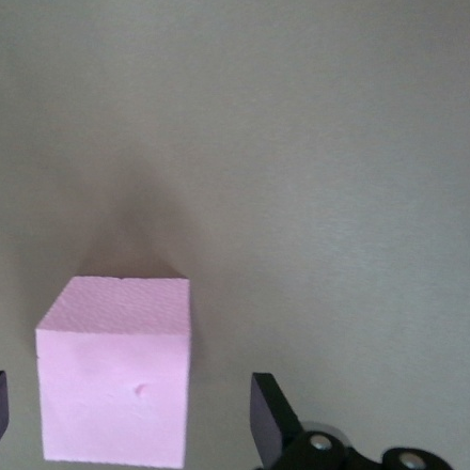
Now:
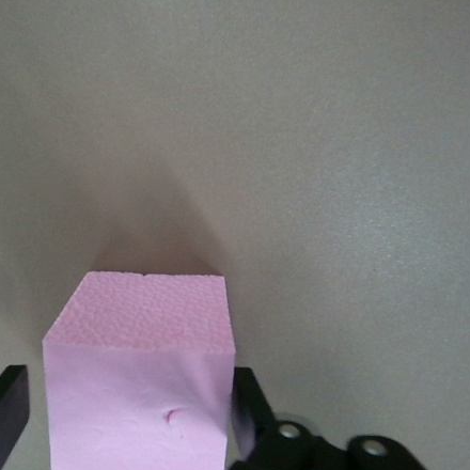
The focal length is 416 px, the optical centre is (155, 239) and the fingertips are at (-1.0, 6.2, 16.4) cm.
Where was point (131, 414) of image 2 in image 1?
[108, 389]
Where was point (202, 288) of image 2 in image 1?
[169, 289]
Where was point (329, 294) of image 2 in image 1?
[284, 293]
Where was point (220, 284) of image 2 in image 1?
[184, 285]
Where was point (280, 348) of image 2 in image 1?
[238, 340]
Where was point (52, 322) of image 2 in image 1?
[43, 315]
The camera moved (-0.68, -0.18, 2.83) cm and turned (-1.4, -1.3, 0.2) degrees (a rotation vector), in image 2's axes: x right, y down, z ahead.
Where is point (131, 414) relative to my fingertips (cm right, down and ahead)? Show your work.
In image 1: (108, 389)
Lens distortion: small
With the camera's turn undone = (108, 389) rotated by (1.4, 1.3, -0.2) degrees = (118, 377)
Shift in y = 377 - 414 = -37 px
Pixels from centre = 377 - 239 = 138 px
Depth = (focal length * move down - pixels from centre * move ahead) / shift = (416 * (-0.18) - 138 * 2.83) / (-37) = (-74.88 - 390.54) / (-37) = -465.42 / (-37) = 12.6 cm
Right of the camera = (x - centre x) * depth / focal length = (131 - 155) * 12.6 / 416 = -0.7 cm
Down from the camera = (y - centre y) * depth / focal length = (414 - 239) * 12.6 / 416 = 5.3 cm
Offset = (right, down, depth) - fingertips = (-0.7, 5.3, 12.6) - (-1.0, 6.2, 16.4) = (0.3, -0.9, -3.8) cm
Between the fingers? maybe
